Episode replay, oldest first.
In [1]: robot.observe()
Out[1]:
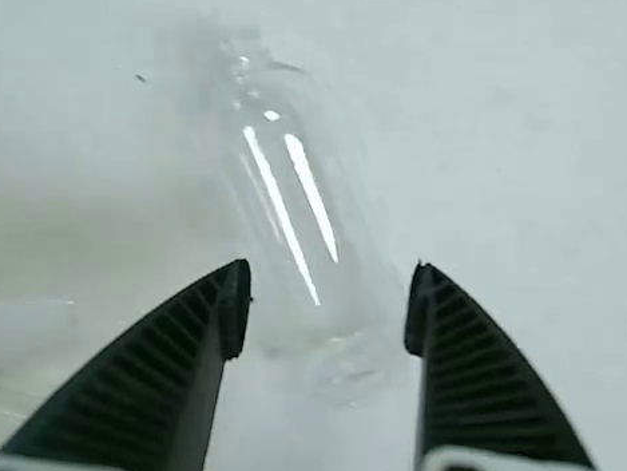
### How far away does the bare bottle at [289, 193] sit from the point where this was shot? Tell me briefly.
20.0 cm or so.

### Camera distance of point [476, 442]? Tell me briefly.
Roughly 8.6 cm from the viewpoint.

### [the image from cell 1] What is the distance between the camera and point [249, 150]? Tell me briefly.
Around 19.6 cm.

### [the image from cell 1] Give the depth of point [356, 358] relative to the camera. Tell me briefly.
The depth is 21.3 cm.

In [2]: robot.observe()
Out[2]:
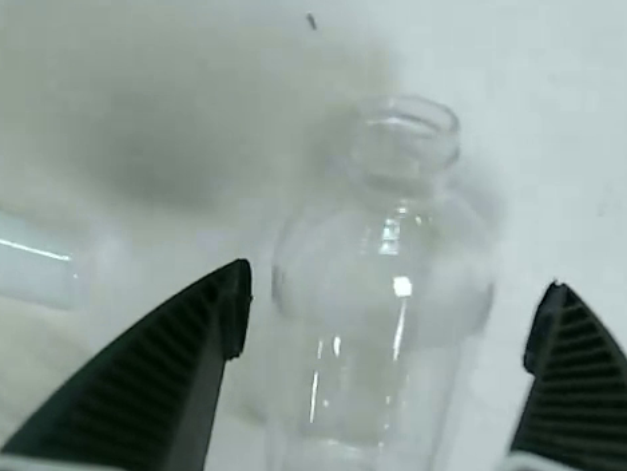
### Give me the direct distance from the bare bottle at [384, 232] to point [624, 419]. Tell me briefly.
The distance is about 6.2 cm.

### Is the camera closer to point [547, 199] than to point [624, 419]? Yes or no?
no

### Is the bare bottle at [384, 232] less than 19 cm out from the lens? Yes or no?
yes

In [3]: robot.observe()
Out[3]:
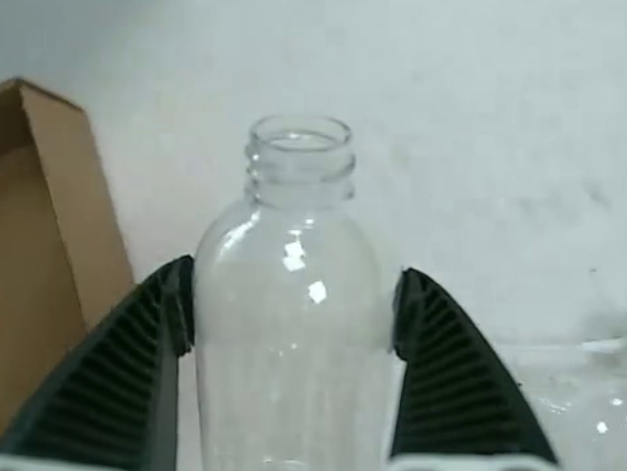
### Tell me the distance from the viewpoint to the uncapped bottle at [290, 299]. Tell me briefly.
Roughly 13.4 cm.

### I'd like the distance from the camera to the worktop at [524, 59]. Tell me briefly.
Close to 27.2 cm.

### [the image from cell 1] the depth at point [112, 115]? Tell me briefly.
Roughly 18.8 cm from the viewpoint.

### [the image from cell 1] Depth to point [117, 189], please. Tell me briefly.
19.2 cm, roughly.

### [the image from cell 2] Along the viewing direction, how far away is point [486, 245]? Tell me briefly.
The camera is 13.7 cm from point [486, 245].

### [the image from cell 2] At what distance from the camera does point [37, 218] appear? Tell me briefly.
The camera is 14.4 cm from point [37, 218].

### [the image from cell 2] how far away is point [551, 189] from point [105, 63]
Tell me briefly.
The distance is about 9.8 cm.

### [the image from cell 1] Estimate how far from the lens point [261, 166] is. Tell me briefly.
Close to 19.7 cm.

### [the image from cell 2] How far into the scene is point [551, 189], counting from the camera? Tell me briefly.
I'd estimate 13.0 cm.

